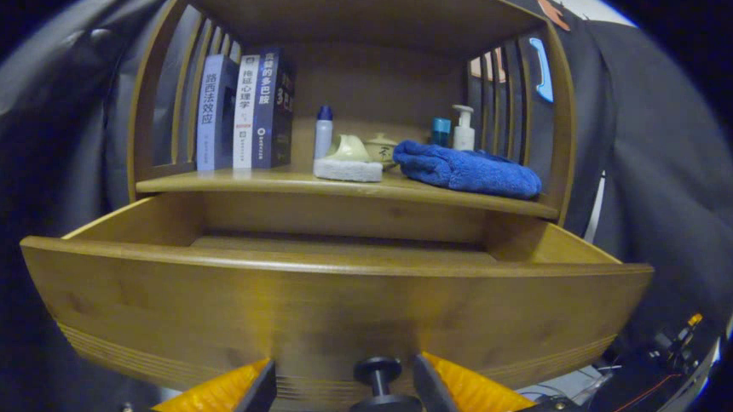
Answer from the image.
(1) Give the pixel coordinates of a white sponge-like block.
Solution: (348,169)
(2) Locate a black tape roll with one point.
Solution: I can't tell, because I don't see any black tape roll.
(3) How far is the small bottle seen at (323,131) from me, looking through this camera?
Solution: ~51.4 cm
(4) Find the drawer. Give the pixel, then the depth in cm.
Solution: (339,296), 12.2 cm
